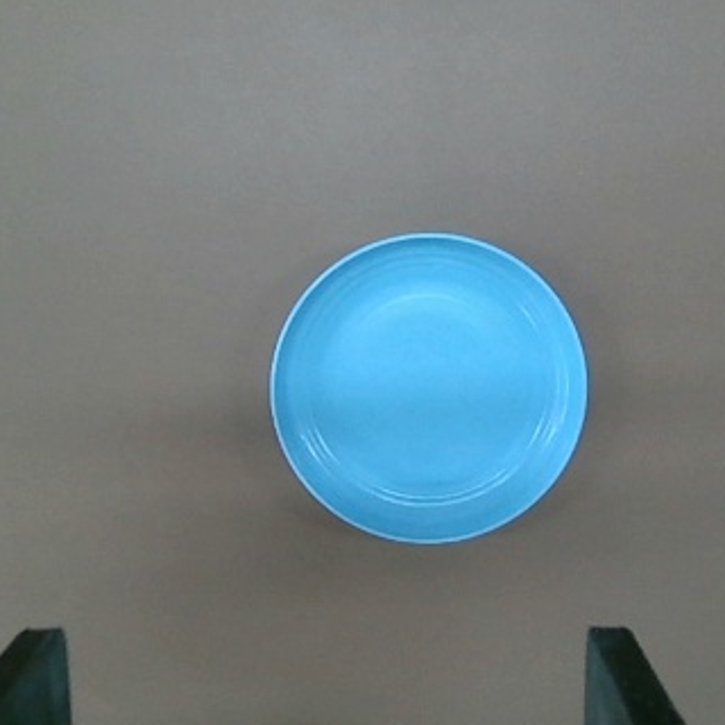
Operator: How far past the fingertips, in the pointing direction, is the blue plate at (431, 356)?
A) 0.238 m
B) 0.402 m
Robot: B) 0.402 m
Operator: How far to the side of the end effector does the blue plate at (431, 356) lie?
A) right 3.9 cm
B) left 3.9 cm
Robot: A) right 3.9 cm
